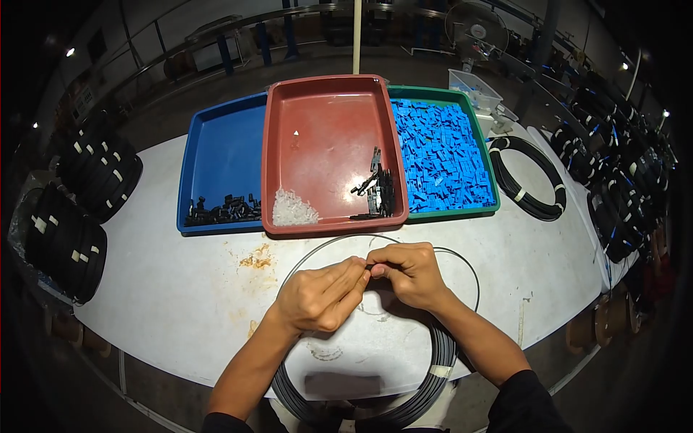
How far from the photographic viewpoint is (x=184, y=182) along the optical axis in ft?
1.365

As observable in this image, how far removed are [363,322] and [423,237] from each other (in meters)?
0.194

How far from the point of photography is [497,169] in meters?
0.463

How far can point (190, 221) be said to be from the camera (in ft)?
1.369

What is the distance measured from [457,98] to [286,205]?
0.498 metres

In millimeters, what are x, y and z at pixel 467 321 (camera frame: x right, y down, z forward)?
(164, 138, 242)

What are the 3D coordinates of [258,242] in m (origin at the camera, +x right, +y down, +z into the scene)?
(-0.167, 0.047, 0.408)

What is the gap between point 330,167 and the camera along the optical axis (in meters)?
0.446

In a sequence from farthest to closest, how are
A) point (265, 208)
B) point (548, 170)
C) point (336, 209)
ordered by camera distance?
point (548, 170), point (336, 209), point (265, 208)

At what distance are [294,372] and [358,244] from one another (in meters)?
0.251

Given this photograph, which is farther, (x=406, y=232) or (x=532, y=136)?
(x=532, y=136)

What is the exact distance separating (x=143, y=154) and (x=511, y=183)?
4.135 feet

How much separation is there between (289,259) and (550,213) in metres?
0.647

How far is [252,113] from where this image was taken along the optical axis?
468mm

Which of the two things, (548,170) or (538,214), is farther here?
(548,170)

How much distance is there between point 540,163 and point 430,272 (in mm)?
650

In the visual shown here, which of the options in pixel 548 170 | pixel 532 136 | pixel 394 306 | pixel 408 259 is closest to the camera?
pixel 408 259

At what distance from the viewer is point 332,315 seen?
212mm

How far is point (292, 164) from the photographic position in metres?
0.447

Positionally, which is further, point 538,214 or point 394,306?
point 538,214

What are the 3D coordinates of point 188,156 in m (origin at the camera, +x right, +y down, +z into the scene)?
(-0.380, -0.150, 0.428)

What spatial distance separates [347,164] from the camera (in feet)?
1.465

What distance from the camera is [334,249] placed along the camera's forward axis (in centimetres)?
39.7
